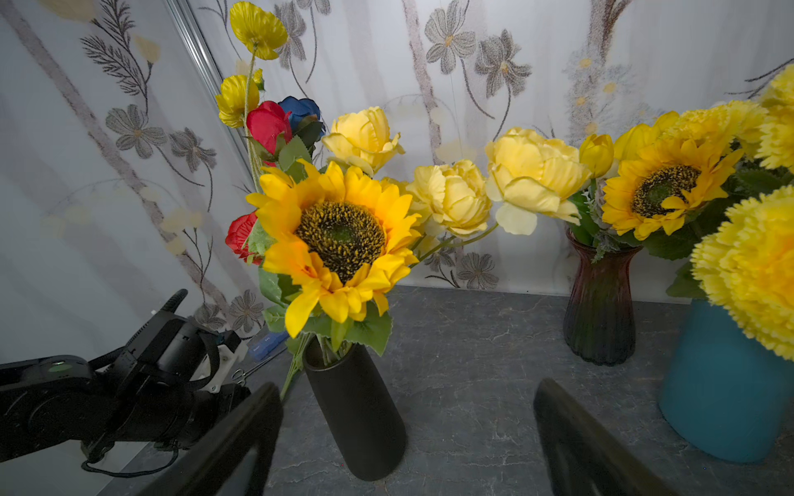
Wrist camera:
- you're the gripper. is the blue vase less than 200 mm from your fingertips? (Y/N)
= N
